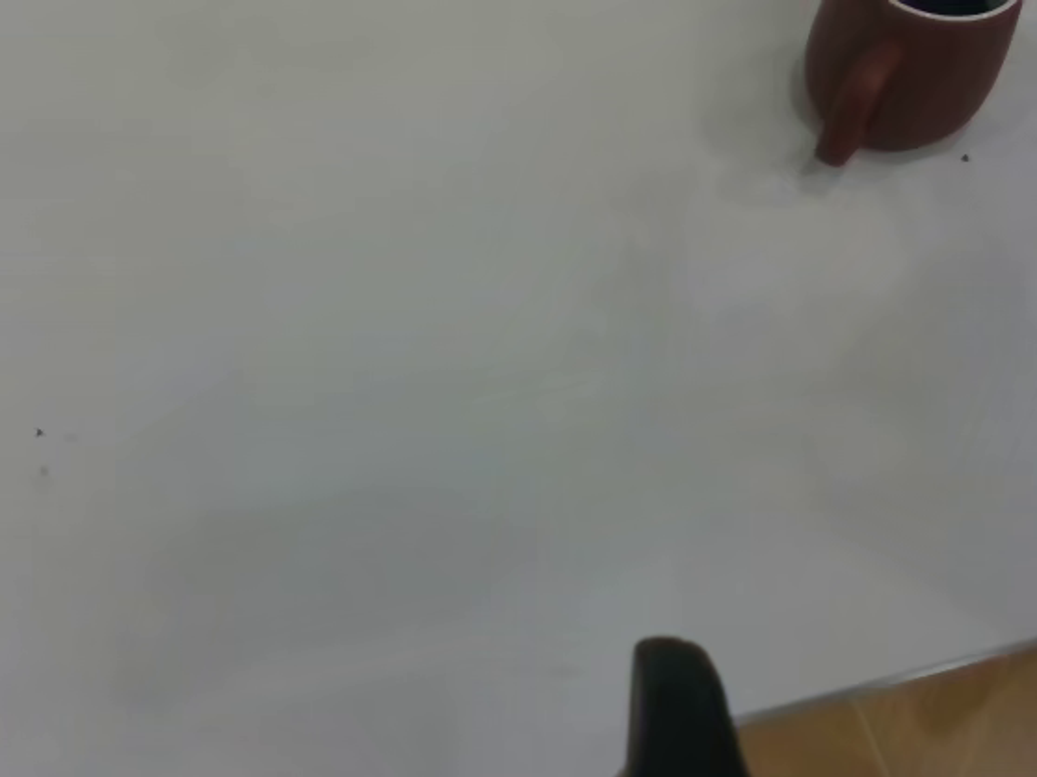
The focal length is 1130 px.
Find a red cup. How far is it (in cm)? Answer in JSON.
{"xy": [909, 77], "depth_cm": 53.7}
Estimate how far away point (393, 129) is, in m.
0.615
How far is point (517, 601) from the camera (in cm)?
49.7
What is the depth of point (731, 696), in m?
0.477
